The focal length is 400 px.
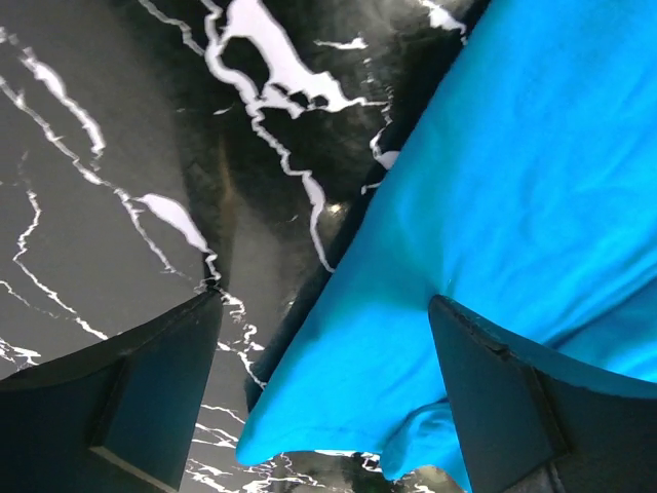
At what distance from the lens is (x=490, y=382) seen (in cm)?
9.5

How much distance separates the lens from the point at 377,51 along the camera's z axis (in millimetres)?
95

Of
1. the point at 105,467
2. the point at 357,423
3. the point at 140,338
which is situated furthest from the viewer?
the point at 357,423

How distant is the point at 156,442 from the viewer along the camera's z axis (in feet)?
0.309

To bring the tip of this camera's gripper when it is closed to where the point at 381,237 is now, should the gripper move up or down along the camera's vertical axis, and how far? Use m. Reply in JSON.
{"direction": "up", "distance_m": 0.023}

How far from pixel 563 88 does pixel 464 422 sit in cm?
9.2

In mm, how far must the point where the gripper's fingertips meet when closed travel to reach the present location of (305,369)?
33

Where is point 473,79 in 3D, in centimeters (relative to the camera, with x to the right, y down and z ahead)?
(3.4, -4.1, 9.5)

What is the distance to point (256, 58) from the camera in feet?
0.311

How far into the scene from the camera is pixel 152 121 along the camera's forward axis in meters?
0.104

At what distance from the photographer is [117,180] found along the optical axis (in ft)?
0.378

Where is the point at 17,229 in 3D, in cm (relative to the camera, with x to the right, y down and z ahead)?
(-9.9, -0.7, 12.6)

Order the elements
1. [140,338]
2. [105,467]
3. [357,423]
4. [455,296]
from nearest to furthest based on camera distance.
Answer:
[105,467] < [140,338] < [455,296] < [357,423]

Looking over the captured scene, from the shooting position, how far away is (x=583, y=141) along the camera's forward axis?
0.109 m

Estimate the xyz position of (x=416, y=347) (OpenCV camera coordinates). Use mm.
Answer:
(37, 41, 170)

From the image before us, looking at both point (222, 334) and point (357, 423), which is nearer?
point (222, 334)

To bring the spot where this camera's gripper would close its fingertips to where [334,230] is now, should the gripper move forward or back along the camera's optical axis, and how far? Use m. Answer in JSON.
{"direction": "back", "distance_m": 0.018}

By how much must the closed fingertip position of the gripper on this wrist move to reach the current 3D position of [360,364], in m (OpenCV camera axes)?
(0.015, 0.030, 0.023)

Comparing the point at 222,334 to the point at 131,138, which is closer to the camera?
the point at 131,138

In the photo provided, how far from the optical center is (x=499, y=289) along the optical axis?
0.483 ft

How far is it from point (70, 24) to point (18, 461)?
88 mm

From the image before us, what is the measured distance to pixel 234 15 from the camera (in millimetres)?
89

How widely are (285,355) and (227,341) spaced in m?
0.026

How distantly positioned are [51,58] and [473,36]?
0.323 feet

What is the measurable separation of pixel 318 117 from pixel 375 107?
15 mm

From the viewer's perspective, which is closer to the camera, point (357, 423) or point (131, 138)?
point (131, 138)

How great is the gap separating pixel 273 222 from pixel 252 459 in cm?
13.3
